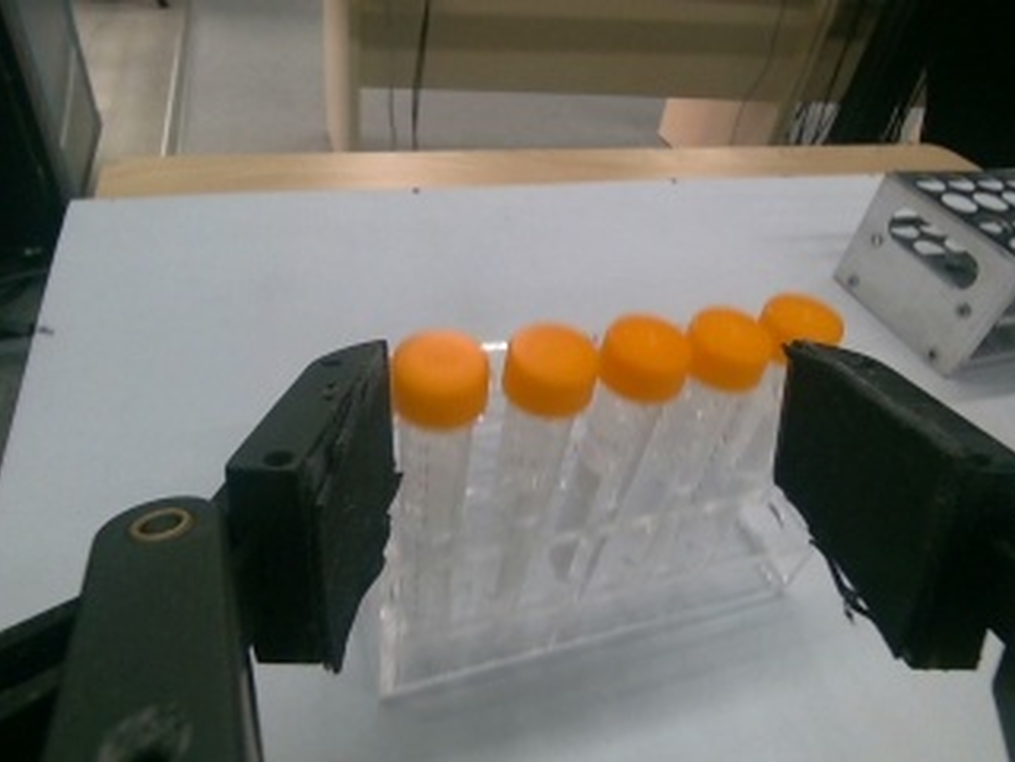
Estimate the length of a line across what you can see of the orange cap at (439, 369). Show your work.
Actual size ≈ 2.1 cm
Edge pixels: (439, 331), (439, 427)
Size in pixels = 427 - 331 = 96 px
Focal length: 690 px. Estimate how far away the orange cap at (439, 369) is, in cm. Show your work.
Depth = focal length · actual size / size in pixels = 690 · 2.1 / 96 = 15.1 cm
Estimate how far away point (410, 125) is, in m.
1.604
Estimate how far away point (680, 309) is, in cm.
39.1
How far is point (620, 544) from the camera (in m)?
0.206
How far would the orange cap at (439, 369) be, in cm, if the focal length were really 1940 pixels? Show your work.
Depth = focal length · actual size / size in pixels = 1940 · 2.1 / 96 = 42.4 cm
